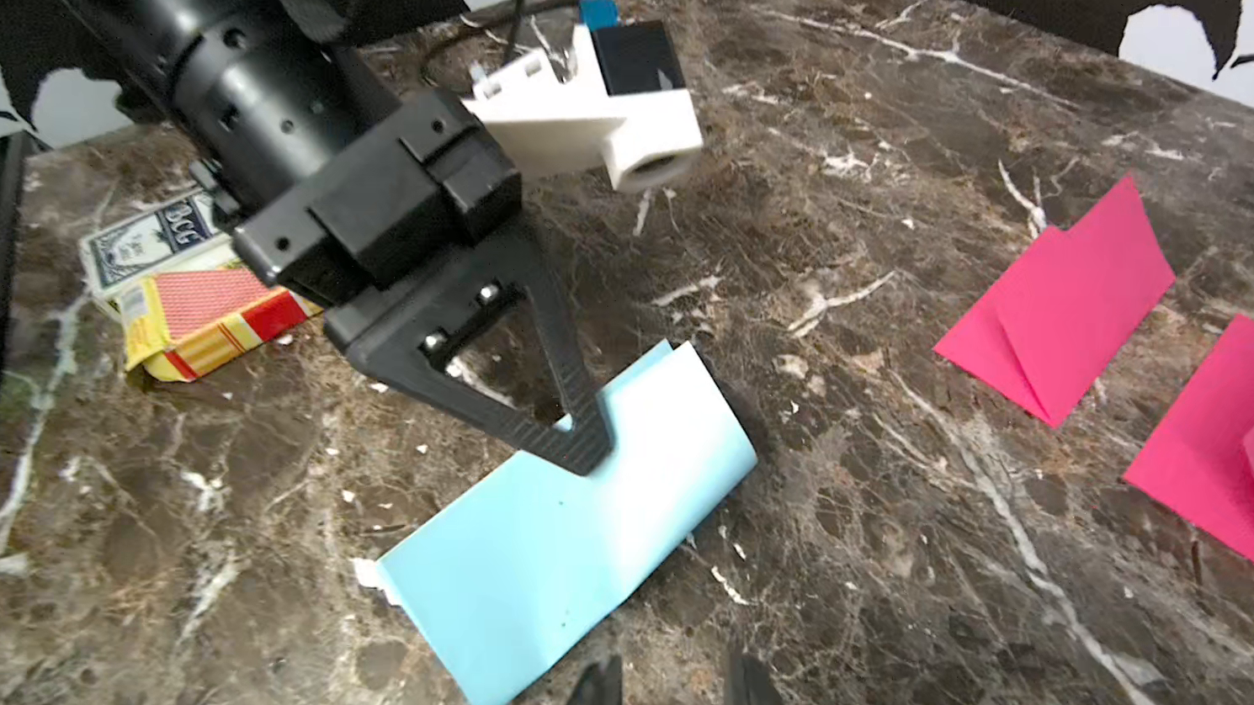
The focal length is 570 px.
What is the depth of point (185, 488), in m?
0.252
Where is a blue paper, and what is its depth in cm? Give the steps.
Location: (547, 544)
Edges: (429, 642), (729, 408)
Span in pixels = √((729 − 429)² + (642 − 408)²) = 380 px
True span ≈ 11.7 cm
Distance from the camera = focal length × true span ÷ span in pixels = 570 × 11.7 ÷ 380 = 17.6 cm
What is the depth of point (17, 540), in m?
0.241
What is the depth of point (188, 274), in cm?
30.9
